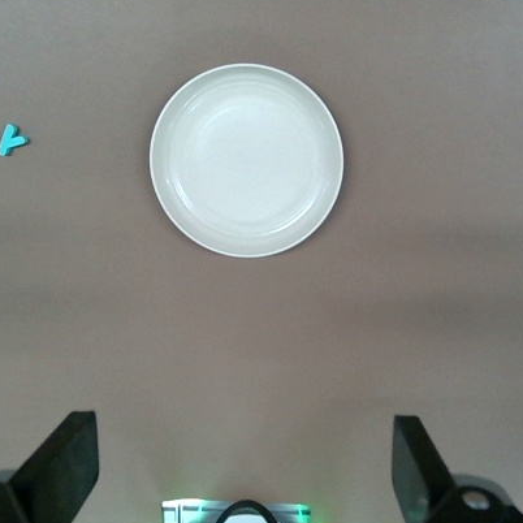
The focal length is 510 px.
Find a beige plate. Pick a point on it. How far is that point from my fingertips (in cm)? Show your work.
Where the fingertips would meet: pixel (249, 426), depth ≈ 16.4 cm
Beige plate: pixel (246, 161), depth ≈ 53.4 cm
Ahead = object depth − fingertip depth = 53.4 − 16.4 = 37.0 cm
Right of the fingertips ≈ -2.8 cm
Down from the fingertips ≈ -14.5 cm
Total distance = √(ahead² + right² + down²) = √(37.0² + (-2.8)² + (-14.5)²) = 39.8 cm
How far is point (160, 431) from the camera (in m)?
0.632
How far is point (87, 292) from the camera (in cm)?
58.0
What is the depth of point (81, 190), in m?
0.548
